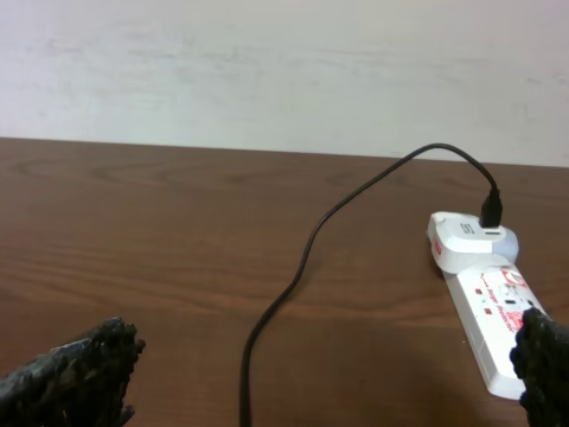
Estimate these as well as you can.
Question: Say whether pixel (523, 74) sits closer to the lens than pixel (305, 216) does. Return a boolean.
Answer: false

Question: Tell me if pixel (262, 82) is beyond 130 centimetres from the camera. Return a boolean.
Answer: false

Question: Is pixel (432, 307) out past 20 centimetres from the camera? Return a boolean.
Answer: true

